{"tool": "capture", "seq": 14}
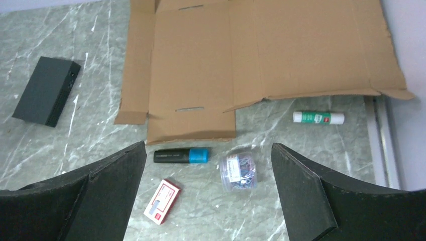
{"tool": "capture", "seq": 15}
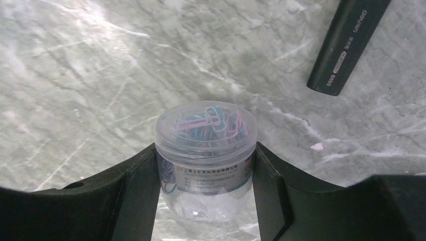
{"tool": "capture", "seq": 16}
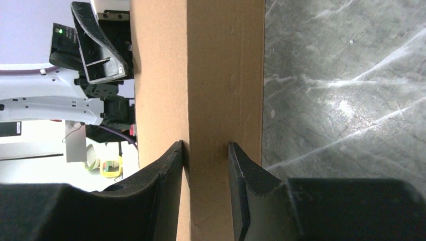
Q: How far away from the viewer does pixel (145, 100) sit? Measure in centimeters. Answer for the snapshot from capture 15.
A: around 16.9 cm
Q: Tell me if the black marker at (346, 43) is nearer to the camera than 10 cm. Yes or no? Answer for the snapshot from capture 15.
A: no
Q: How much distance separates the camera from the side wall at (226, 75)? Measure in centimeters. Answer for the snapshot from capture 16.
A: around 13.3 cm
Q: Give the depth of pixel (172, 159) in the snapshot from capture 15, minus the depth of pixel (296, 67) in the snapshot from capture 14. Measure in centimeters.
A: -29.1 cm
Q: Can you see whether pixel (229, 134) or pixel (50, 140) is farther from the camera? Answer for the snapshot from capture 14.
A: pixel (50, 140)
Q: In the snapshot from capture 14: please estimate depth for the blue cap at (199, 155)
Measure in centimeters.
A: around 39.3 cm
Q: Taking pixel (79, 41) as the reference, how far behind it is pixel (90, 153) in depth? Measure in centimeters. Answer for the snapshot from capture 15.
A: around 3.4 cm
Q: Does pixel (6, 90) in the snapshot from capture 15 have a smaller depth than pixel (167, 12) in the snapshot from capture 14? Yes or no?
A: yes
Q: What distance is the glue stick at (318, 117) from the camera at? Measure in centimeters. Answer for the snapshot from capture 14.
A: around 37.5 cm
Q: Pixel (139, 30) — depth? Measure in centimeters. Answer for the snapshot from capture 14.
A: around 52.4 cm
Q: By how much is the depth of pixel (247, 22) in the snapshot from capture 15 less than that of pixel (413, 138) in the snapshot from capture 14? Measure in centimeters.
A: 19.2 cm
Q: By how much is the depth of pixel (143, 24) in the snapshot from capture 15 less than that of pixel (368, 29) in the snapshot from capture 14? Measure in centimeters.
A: 25.4 cm
